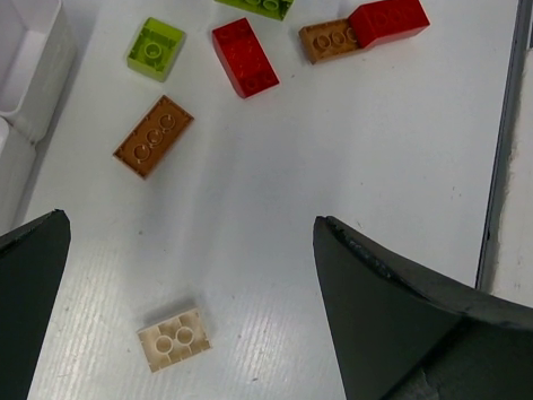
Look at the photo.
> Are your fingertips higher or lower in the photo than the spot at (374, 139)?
Lower.
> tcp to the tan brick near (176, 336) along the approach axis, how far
About 2.8 centimeters.
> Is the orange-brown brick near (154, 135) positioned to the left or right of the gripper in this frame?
Left.
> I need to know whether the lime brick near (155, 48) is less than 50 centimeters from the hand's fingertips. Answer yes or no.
Yes.
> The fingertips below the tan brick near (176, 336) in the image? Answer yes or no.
No.
